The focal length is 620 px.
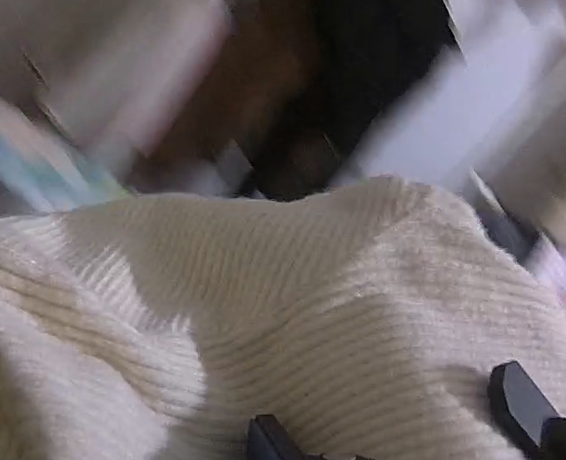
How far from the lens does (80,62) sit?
1.12 meters

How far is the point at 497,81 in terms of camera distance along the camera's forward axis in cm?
153.1

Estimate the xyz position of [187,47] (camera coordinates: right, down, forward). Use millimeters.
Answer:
(-160, -327, 1077)

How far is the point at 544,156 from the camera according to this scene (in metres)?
1.50

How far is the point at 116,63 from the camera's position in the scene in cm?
107.5

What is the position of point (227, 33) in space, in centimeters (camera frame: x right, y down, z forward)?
(-9.1, -36.2, 111.1)

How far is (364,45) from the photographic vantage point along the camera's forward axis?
1.14 meters

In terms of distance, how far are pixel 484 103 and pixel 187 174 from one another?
0.82 m

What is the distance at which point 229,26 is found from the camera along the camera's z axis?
1.11 meters

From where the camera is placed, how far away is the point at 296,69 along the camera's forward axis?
1.15 meters

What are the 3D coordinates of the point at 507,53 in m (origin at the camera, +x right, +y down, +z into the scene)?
(0.591, -0.459, 1.500)

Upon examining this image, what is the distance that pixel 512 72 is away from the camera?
1.52 metres

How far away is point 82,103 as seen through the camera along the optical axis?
43.22 inches
